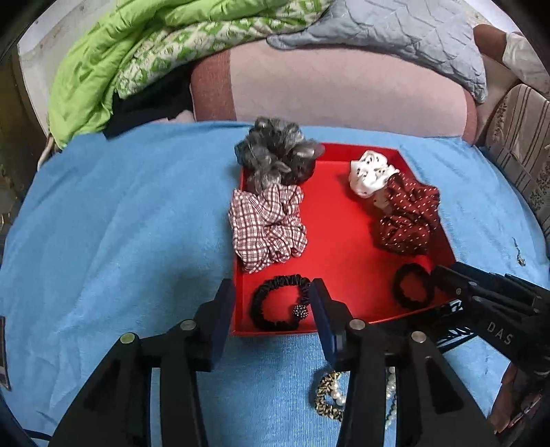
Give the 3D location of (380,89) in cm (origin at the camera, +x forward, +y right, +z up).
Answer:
(33.5, 22.7, 30.0)

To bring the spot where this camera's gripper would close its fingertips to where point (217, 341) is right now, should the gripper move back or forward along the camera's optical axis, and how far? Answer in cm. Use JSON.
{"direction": "back", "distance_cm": 5.5}

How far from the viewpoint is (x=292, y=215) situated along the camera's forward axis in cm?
20.4

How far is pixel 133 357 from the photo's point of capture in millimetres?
54

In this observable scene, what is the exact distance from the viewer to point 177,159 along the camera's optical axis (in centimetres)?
31.1

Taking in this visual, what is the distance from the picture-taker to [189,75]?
34.6 cm

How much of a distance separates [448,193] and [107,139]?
70.6cm

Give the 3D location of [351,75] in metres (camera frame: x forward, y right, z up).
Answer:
(0.324, 0.158, 0.314)

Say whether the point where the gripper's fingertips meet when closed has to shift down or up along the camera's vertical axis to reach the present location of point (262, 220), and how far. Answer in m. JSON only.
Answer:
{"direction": "up", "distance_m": 0.043}

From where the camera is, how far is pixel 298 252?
0.21 meters

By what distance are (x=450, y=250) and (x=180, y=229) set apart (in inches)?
12.37

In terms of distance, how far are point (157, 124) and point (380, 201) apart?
17.78 inches

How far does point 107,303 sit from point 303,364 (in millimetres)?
214

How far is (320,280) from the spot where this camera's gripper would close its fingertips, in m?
0.03

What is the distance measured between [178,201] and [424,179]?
386 mm

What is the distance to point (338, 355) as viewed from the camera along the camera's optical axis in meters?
0.07

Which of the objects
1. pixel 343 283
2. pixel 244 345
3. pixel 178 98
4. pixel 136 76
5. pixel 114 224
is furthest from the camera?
pixel 178 98

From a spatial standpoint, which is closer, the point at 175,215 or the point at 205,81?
the point at 175,215

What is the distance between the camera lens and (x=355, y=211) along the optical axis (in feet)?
0.81

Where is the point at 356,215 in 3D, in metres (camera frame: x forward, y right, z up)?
(0.242, 0.100, 0.018)

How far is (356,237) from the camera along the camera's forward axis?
0.736 ft

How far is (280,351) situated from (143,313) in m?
0.14

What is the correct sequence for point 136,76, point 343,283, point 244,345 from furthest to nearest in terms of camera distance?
point 136,76 → point 343,283 → point 244,345

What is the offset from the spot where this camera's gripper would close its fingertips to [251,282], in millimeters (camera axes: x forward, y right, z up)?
(66, -21, -14)

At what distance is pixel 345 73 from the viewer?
32.3cm

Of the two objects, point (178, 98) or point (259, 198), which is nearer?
point (259, 198)

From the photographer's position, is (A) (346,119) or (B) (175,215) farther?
(A) (346,119)
